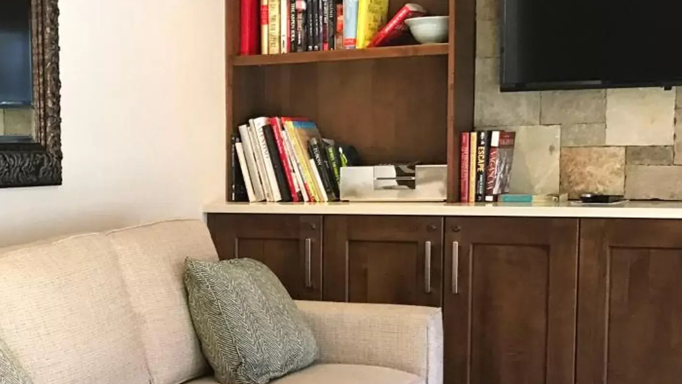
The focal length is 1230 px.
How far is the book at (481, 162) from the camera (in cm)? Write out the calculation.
Endpoints: (483, 131), (478, 202)
Actual size ~ 23.3 cm
Size in the image = sqrt((483 - 478)**2 + (202 - 131)**2) = 71 px
Depth = focal length * actual size / size in the image = 1230 * 23.3 / 71 = 403.6 cm
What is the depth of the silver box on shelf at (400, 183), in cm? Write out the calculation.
Endpoints: (339, 182), (447, 182)
Actual size ~ 36.7 cm
Size in the image = 447 - 339 = 108 px
Depth = focal length * actual size / size in the image = 1230 * 36.7 / 108 = 418.0 cm
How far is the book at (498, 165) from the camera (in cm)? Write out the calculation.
Endpoints: (503, 130), (494, 200)
Actual size ~ 23.2 cm
Size in the image = sqrt((503 - 494)**2 + (200 - 130)**2) = 71 px
Depth = focal length * actual size / size in the image = 1230 * 23.2 / 71 = 401.9 cm
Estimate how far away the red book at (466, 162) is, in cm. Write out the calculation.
Endpoints: (468, 131), (467, 203)
Actual size ~ 23.6 cm
Size in the image = sqrt((468 - 467)**2 + (203 - 131)**2) = 72 px
Depth = focal length * actual size / size in the image = 1230 * 23.6 / 72 = 403.2 cm
